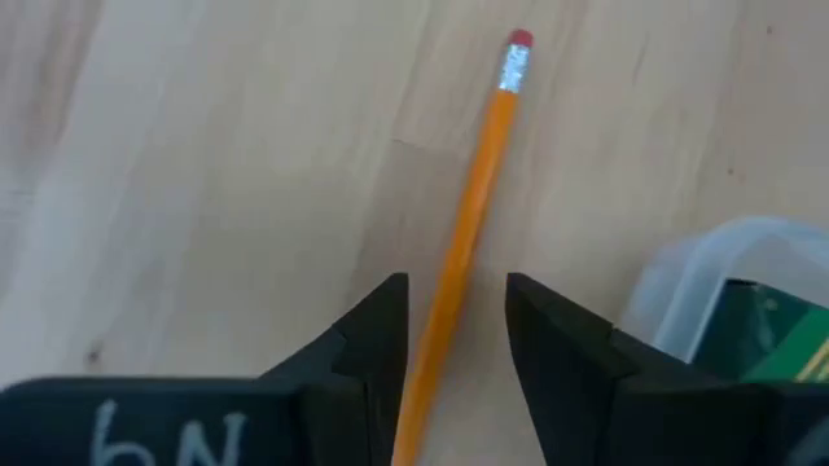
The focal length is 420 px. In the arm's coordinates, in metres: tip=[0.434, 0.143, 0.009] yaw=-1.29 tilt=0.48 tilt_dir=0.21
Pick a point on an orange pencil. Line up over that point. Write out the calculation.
Orange pencil: pixel (469, 246)
Going straight down, the gripper lands at: (449, 304)
Offset right in the picture ≈ 0.006 m
Offset up in the picture ≈ 0.017 m
Picture right, in the arm's axes = (cos(yaw), sin(yaw)) = (cos(-1.29), sin(-1.29)) = (0.277, -0.961)
Picture up, in the arm's axes = (-sin(yaw), cos(yaw)) = (0.961, 0.277)
Move = offset right × picture right + offset up × picture up = 0.006 × (0.277, -0.961) + 0.017 × (0.961, 0.277) = (0.018, -0.001) m
Target = tip + move = (0.434, 0.143) + (0.018, -0.001) = (0.452, 0.142) m
Distance to move = √(0.018² + (-0.001)²) = 0.018 m
Already lined up (within 0.02 m)? 0.018 < 0.02, so yes
